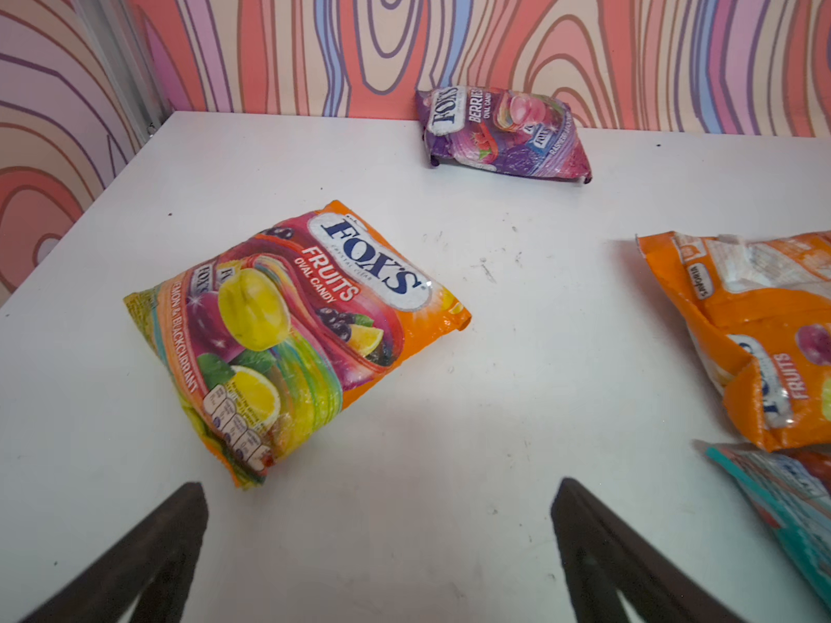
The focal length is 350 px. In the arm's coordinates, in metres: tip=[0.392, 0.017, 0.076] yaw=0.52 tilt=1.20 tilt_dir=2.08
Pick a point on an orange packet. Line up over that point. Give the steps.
Orange packet: pixel (769, 301)
Where the gripper would land: (366, 553)
Gap right in the picture ≈ 0.199 m
Gap up in the picture ≈ 0.088 m
Picture right, in the arm's axes = (cos(yaw), sin(yaw)) = (cos(0.52), sin(0.52)) = (0.868, 0.497)
Picture up, in the arm's axes = (-sin(yaw), cos(yaw)) = (-0.497, 0.868)
Move = gap right * picture right + gap up * picture up = 0.199 * (0.868, 0.497) + 0.088 * (-0.497, 0.868) = (0.129, 0.175) m
Goal = tip + move = (0.392, 0.017) + (0.129, 0.175) = (0.521, 0.192) m
Length of the move = sqrt(0.129^2 + 0.175^2) = 0.217 m
Lined up already (within 0.02 m)? 0.217 >= 0.02, so no
